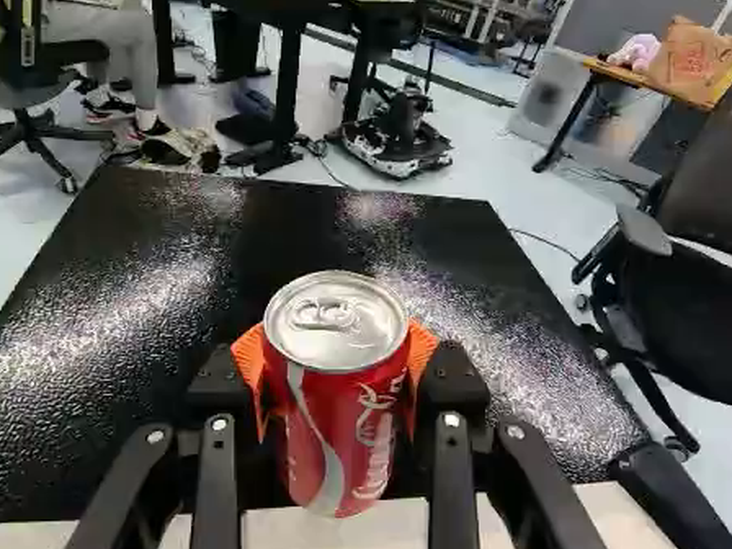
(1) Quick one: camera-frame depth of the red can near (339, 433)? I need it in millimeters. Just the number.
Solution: 142
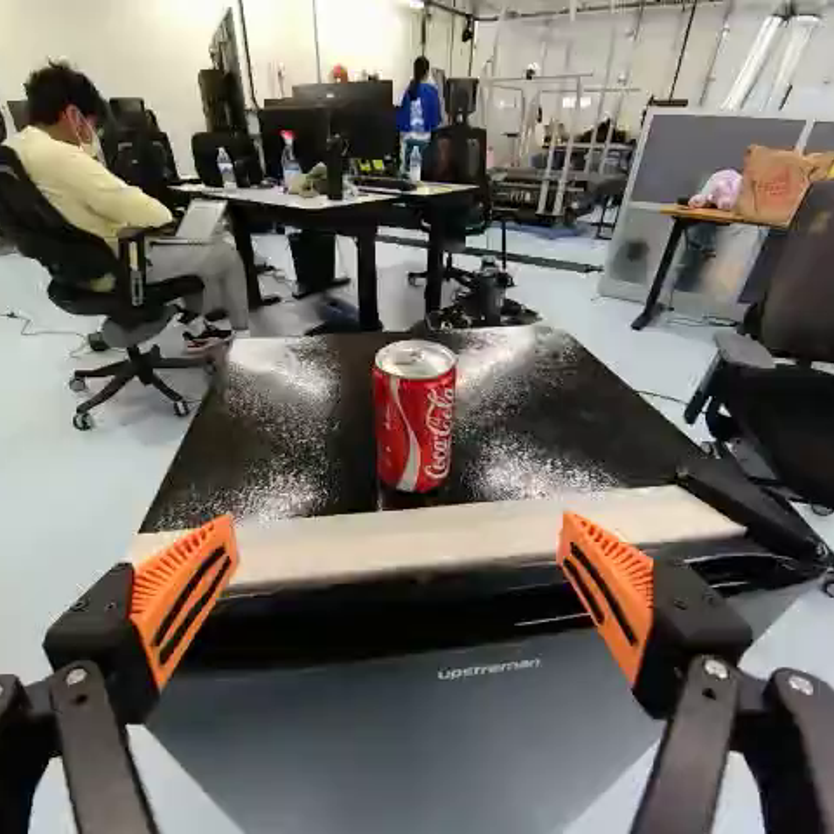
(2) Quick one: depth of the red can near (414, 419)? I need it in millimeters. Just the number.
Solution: 275
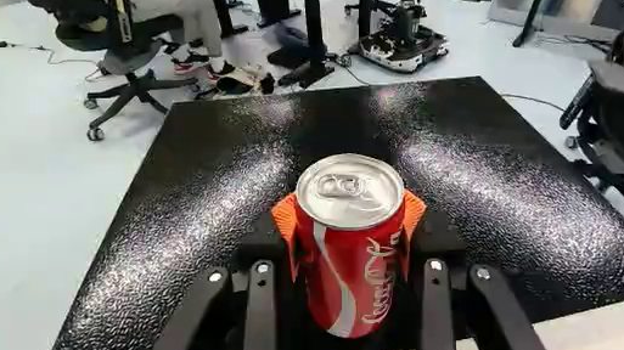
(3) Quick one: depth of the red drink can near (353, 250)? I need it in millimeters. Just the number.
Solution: 134
